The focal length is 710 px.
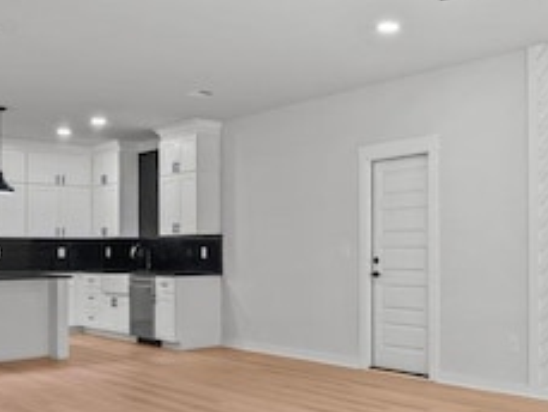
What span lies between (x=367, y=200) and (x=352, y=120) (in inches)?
32.8

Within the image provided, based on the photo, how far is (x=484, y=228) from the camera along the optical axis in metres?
5.79

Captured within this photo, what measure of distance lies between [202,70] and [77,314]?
18.1 ft

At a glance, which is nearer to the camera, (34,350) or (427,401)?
(427,401)

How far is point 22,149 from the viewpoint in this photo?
1055cm

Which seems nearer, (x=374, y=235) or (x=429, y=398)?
(x=429, y=398)

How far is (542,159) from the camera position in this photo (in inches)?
210

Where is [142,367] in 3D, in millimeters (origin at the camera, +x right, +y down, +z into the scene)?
(-1263, 1629, 7348)

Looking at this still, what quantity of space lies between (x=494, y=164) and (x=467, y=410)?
6.70 ft

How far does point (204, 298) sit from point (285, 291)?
4.24 feet

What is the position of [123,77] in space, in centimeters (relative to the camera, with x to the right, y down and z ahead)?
(-131, -114, 685)

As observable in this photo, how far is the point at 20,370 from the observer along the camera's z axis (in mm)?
7372

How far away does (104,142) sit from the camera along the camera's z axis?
10.8 meters

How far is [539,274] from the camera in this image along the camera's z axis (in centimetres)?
530

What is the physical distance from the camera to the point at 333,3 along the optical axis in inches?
185

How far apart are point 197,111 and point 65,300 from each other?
8.27 feet

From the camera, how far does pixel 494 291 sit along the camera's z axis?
18.6 ft

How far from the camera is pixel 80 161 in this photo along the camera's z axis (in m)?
11.0

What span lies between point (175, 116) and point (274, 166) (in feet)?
4.45

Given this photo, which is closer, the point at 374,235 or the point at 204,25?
the point at 204,25

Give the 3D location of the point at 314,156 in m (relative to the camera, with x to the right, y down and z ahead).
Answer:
(0.47, -0.51, 7.62)
